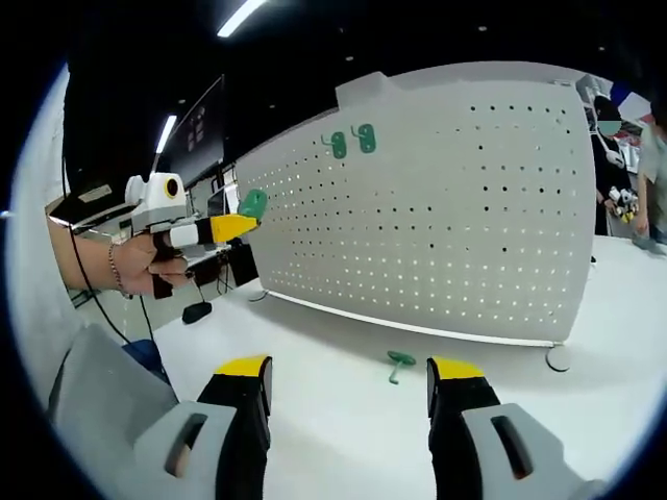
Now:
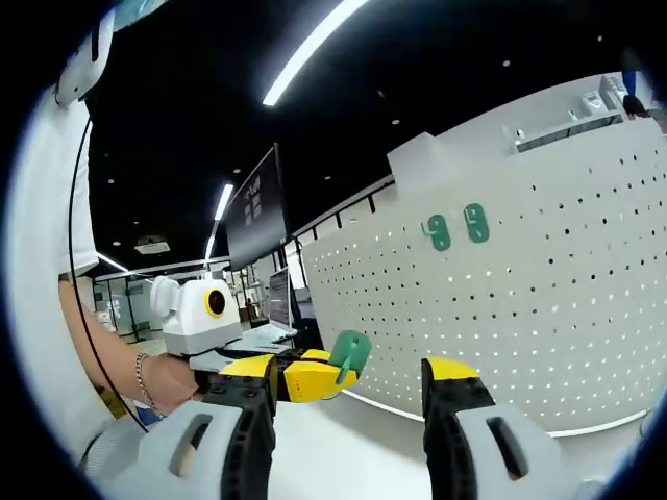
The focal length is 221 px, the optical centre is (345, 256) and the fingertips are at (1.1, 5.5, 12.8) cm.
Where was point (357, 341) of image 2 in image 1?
[258, 197]
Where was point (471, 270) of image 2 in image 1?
[370, 180]
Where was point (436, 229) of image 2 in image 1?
[335, 142]
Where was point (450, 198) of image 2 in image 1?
[349, 118]
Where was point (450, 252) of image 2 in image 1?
[346, 160]
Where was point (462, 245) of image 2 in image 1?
[355, 154]
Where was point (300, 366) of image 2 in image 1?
[222, 216]
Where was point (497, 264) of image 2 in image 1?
[393, 178]
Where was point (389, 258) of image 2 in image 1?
[301, 166]
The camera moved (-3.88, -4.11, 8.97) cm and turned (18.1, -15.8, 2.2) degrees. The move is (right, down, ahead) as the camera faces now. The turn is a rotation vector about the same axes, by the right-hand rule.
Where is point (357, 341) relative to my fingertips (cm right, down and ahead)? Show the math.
In image 1: (258, 197)
Lens distortion: too large to triangulate
Estimated depth: about 14.6 cm
Right of the camera: about 0.8 cm
Down from the camera: about 6.0 cm
Offset = (right, down, depth) - fingertips = (0.8, 6.0, 14.6) - (1.1, 5.5, 12.8) = (-0.3, 0.5, 1.8) cm
Would closing now pinch that exact spot? no
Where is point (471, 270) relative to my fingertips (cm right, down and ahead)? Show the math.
In image 1: (370, 180)
Lens distortion: too large to triangulate
Estimated depth: about 22.9 cm
Right of the camera: about 14.8 cm
Down from the camera: about 1.7 cm
Offset = (right, down, depth) - fingertips = (14.8, 1.7, 22.9) - (1.1, 5.5, 12.8) = (13.7, -3.8, 10.1) cm
Would closing now pinch that exact spot? no
